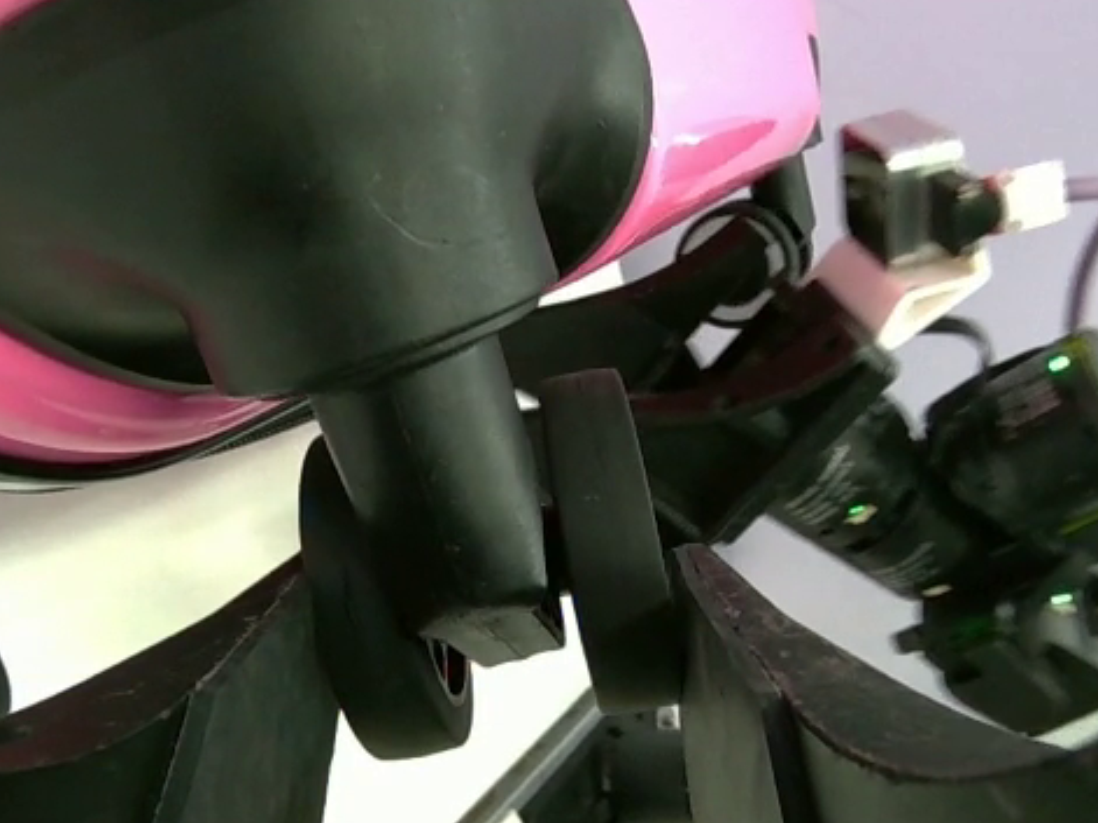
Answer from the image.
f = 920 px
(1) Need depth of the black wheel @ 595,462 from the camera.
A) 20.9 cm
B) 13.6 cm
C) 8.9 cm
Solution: B
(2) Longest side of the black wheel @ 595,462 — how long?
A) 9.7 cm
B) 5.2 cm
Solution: B
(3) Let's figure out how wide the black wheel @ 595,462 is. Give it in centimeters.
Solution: 1.4 cm
